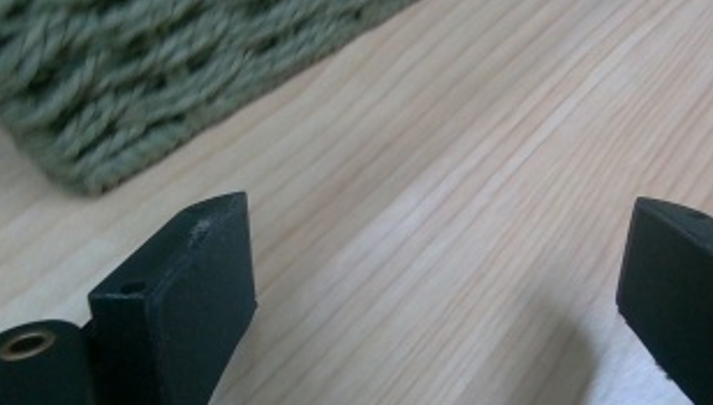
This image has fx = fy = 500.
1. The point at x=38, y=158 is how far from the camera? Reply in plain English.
Approximately 110 millimetres.
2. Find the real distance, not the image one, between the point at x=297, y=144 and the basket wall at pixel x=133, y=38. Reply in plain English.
Around 44 millimetres.
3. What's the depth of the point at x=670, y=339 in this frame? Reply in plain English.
About 77 millimetres.
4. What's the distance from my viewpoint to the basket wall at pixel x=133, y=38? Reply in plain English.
The camera is 103 millimetres from the basket wall at pixel x=133, y=38.
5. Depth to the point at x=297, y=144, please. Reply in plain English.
Depth: 130 millimetres.
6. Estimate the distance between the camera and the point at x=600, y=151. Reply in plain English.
About 130 millimetres.
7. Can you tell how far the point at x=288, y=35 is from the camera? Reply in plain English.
About 131 millimetres.
